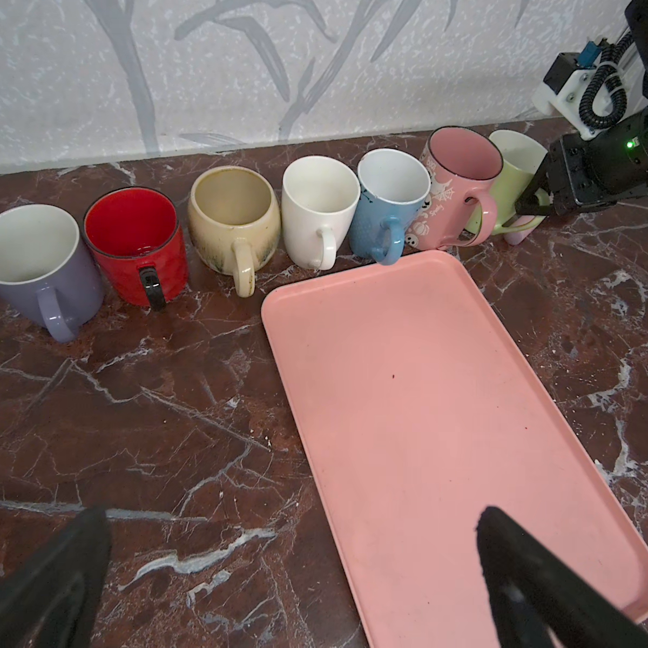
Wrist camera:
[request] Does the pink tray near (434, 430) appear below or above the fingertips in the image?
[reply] In the image, the pink tray near (434, 430) is above the fingertips.
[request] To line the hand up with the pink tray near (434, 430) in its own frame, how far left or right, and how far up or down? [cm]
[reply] Move the gripper 14.3 cm to the right and 17.0 cm down.
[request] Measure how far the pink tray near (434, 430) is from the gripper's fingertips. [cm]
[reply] 31.4 cm, roughly.
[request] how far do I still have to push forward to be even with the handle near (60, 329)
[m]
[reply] Around 0.222 m to go.
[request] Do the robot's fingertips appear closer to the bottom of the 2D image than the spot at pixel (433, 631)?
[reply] No.
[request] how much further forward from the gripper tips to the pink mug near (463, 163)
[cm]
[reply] It's 39.7 cm.
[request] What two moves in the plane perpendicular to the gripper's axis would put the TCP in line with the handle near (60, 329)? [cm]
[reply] In the tool frame, pointing the fingers straight at the handle near (60, 329) calls for a shift of 20.4 cm to the left and 6.0 cm down.
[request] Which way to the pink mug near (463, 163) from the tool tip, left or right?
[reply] I'm going with right.
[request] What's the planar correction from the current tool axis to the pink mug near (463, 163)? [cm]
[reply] The in-plane displacement from the gripper axis to the pink mug near (463, 163) amounts to 20.1 cm to the right and 5.3 cm up.
